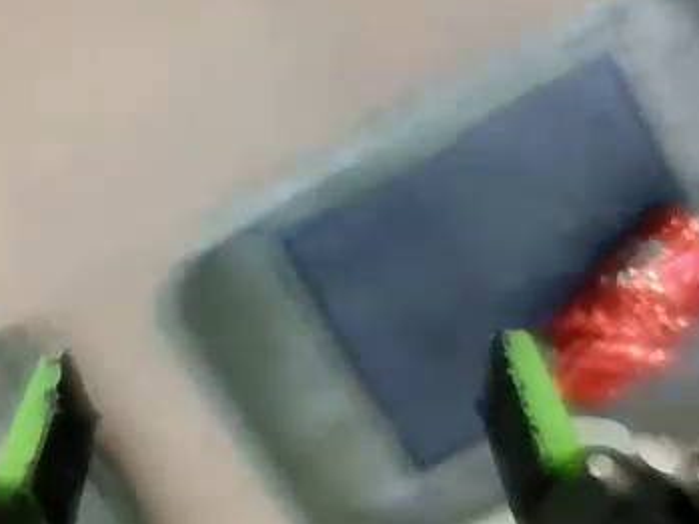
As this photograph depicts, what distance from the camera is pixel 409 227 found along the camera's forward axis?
38.9 cm

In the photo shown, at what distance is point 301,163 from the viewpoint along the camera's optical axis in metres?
0.39

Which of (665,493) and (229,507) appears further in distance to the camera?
(229,507)

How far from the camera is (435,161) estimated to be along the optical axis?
38.1 cm

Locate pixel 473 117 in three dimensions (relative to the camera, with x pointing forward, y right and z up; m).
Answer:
(0.376, 0.066, 0.076)

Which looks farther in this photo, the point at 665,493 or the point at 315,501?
the point at 315,501

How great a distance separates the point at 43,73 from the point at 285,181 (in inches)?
6.31

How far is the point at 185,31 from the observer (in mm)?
385

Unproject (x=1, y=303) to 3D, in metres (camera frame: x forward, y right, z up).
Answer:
(0.410, -0.212, -0.029)

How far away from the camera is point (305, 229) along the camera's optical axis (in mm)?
390

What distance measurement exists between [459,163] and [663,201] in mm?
118

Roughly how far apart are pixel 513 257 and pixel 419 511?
15.1 cm

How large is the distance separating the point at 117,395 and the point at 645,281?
309 millimetres

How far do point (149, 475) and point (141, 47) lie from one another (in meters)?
0.26

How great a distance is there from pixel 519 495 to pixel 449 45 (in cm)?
30.5

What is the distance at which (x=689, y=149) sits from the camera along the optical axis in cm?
37.0

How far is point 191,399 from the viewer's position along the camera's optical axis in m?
0.41

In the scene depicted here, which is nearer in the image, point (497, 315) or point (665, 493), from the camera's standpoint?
point (665, 493)

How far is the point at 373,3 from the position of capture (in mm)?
376

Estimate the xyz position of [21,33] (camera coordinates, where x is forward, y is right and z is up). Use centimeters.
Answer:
(38.9, -19.6, 13.6)

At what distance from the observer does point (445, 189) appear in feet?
1.26
